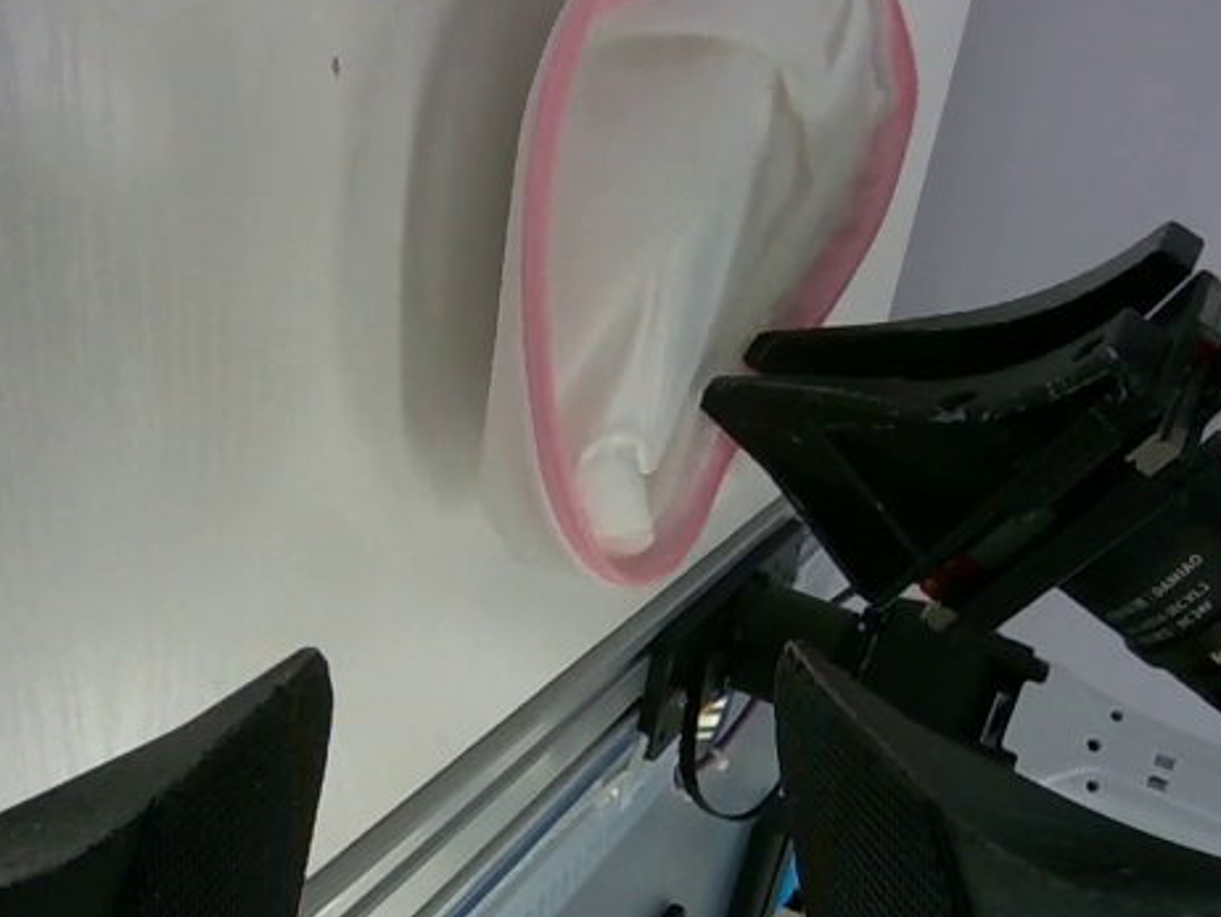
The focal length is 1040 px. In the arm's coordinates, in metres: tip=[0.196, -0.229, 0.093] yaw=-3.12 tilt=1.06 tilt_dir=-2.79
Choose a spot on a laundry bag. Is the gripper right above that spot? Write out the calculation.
Laundry bag: at (683, 30)
Where the gripper would land: (123, 503)
Gap right in the image ≈ 0.139 m
Gap up in the image ≈ 0.064 m
Image right, in the arm's axes = (cos(yaw), sin(yaw)) = (cos(-3.12), sin(-3.12)) = (-1.000, -0.022)
Image up, in the arm's axes = (-sin(yaw), cos(yaw)) = (0.022, -1.000)
Move = gap right × image right + gap up × image up = 0.139 × (-1.000, -0.022) + 0.064 × (0.022, -1.000) = (-0.138, -0.067) m
Target = tip + move = (0.196, -0.229) + (-0.138, -0.067) = (0.058, -0.296) m
Length of the move = √((-0.138)² + (-0.067)²) = 0.153 m
Lined up (within 0.02 m)? 0.153 ≥ 0.02, so no
